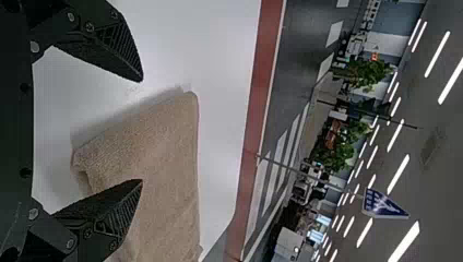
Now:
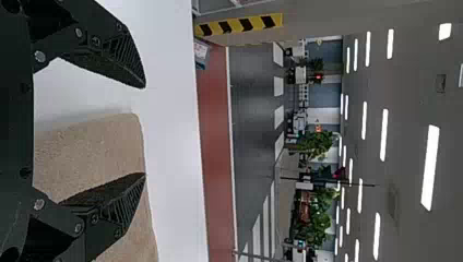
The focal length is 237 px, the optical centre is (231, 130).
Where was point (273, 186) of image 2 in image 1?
[307, 107]
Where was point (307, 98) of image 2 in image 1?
[373, 19]
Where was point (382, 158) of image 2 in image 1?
[440, 102]
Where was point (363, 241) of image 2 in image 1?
[380, 177]
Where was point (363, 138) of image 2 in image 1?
[425, 75]
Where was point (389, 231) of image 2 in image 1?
[413, 173]
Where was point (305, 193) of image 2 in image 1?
[336, 123]
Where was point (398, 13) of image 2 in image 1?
out of view
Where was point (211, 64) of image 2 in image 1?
out of view
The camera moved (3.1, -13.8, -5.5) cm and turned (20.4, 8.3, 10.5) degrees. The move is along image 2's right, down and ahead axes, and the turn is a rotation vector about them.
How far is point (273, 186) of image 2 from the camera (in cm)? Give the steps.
In image 1: (307, 107)
Lens distortion: small
Corrected for the turn = (307, 107) rotated by (-20.4, -8.3, -10.5) degrees = (274, 181)
Shift in y = 181 - 186 = -5 px, too small to triangulate
Depth ≈ 666.2 cm
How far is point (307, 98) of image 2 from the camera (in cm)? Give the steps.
In image 1: (373, 19)
Lens distortion: small
Corrected for the turn = (373, 19) rotated by (-20.4, -8.3, -10.5) degrees = (307, 97)
Shift in y = 97 - 98 = -1 px, too small to triangulate
Depth ≈ 1500.4 cm
